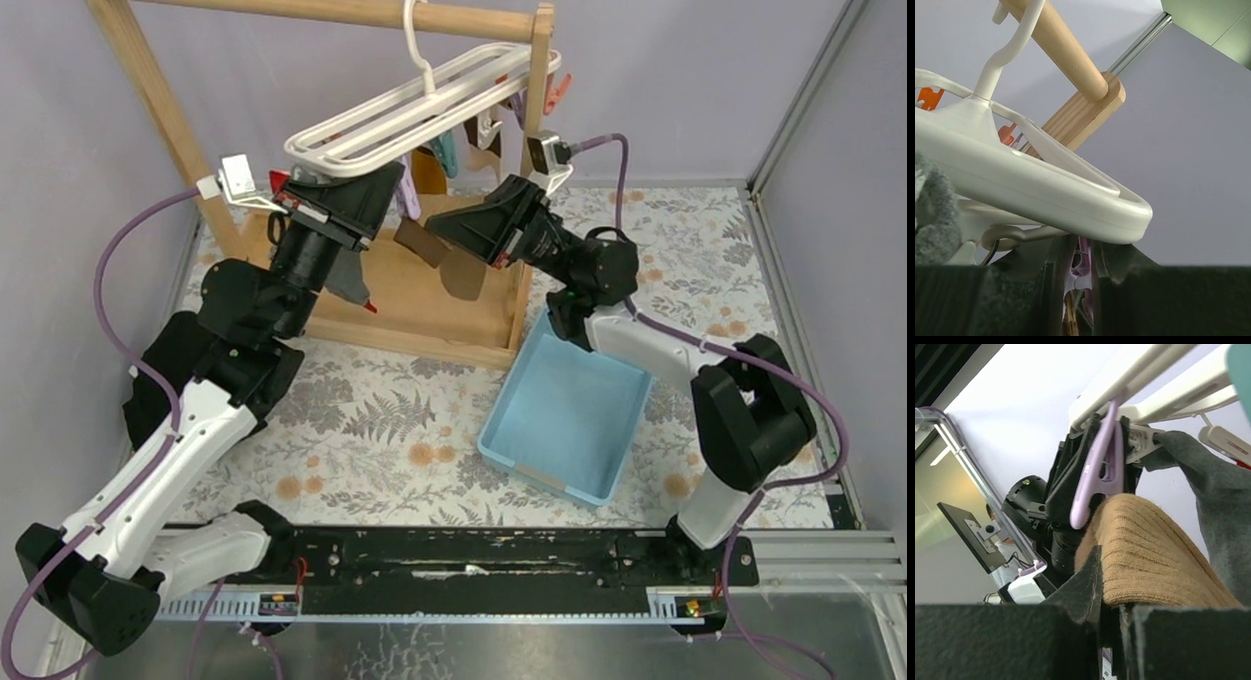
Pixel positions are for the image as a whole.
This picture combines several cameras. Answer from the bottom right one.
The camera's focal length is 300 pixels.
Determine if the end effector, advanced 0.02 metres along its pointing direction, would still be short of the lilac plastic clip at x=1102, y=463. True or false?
true
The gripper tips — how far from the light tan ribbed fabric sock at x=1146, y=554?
About 54 millimetres.
